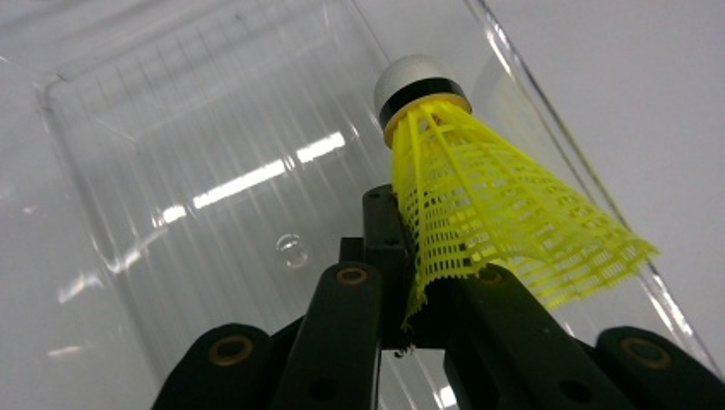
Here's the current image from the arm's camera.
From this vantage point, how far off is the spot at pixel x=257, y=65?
170 millimetres or so.
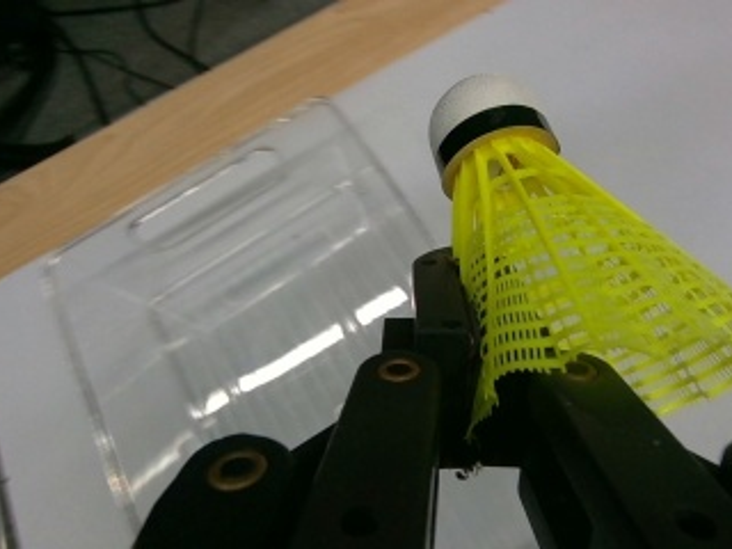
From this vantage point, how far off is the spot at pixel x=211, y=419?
282 millimetres or so.
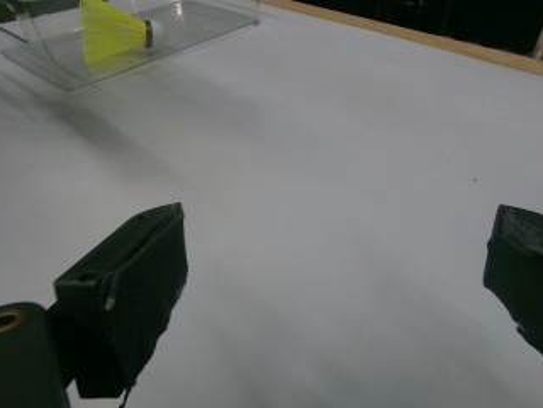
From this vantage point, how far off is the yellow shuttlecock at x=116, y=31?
388 millimetres or so.
